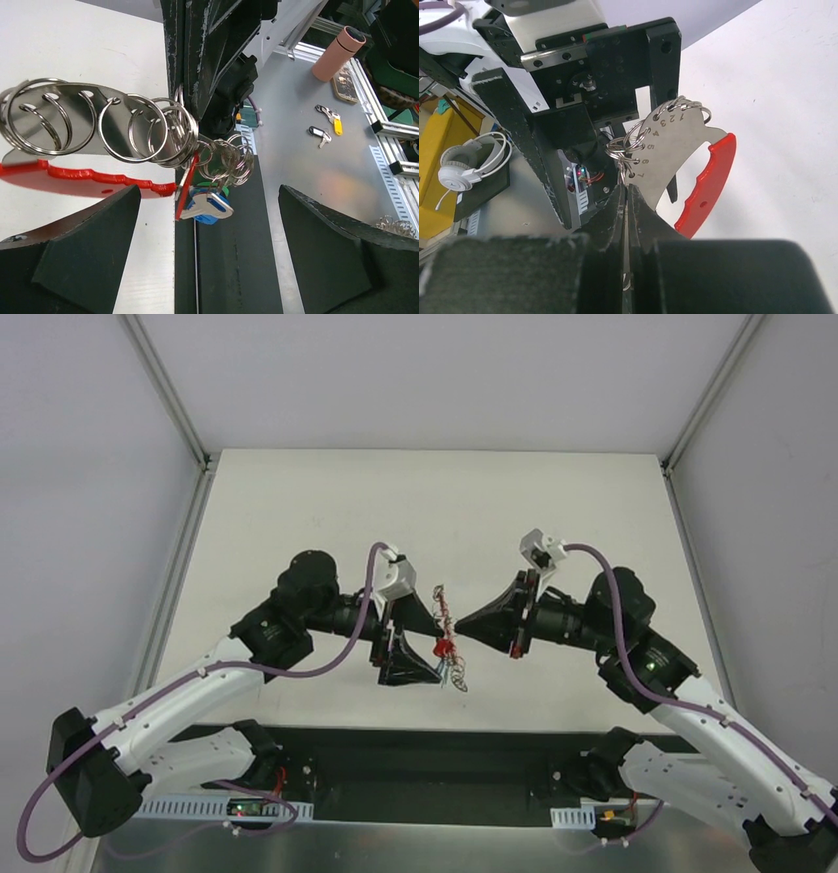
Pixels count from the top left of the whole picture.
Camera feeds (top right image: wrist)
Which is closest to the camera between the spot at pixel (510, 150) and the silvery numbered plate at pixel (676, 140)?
The silvery numbered plate at pixel (676, 140).
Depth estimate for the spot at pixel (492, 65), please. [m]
0.423 metres.
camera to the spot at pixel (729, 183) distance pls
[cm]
44.2 centimetres.
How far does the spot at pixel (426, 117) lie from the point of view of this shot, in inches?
117.4 inches.
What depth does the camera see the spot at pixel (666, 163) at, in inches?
6.7 inches.
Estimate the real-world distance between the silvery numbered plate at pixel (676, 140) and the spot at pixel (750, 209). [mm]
299 millimetres.
